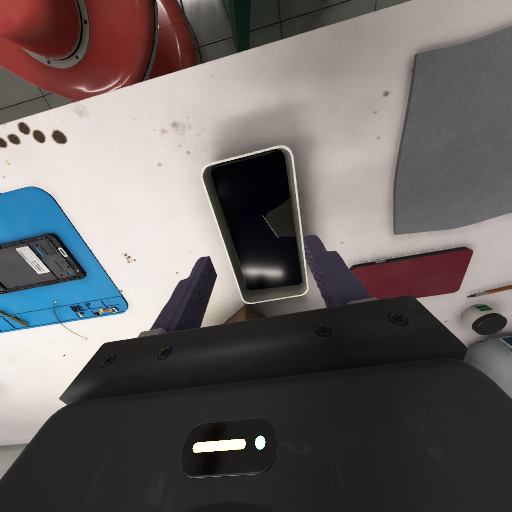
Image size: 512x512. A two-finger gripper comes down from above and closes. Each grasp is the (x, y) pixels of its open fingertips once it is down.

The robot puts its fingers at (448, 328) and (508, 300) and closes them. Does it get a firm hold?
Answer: Yes

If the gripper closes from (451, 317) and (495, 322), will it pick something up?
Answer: Yes

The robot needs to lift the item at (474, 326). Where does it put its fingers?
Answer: [[458, 326], [498, 303]]

